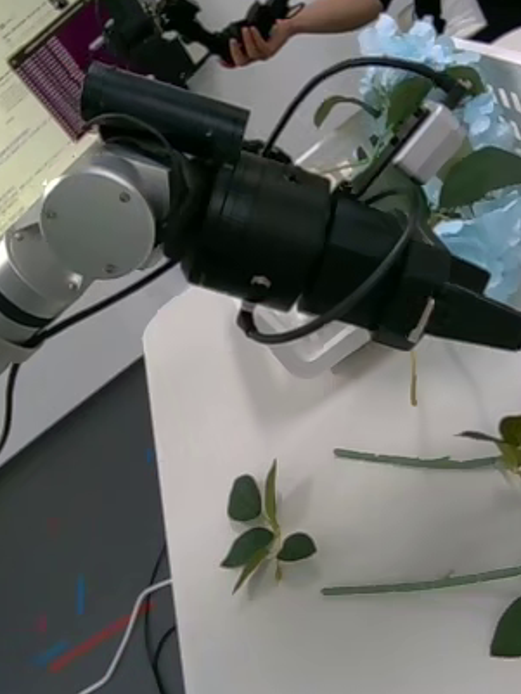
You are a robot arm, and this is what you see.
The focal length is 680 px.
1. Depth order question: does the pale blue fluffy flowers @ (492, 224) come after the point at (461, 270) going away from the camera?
yes
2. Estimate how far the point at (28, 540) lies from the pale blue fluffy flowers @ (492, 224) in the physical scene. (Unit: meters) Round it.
2.26 m
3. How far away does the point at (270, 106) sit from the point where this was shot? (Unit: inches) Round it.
96 in
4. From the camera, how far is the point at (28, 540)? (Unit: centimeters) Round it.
241 cm
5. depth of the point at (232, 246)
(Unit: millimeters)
388 mm
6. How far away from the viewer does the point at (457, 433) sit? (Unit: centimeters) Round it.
56 cm
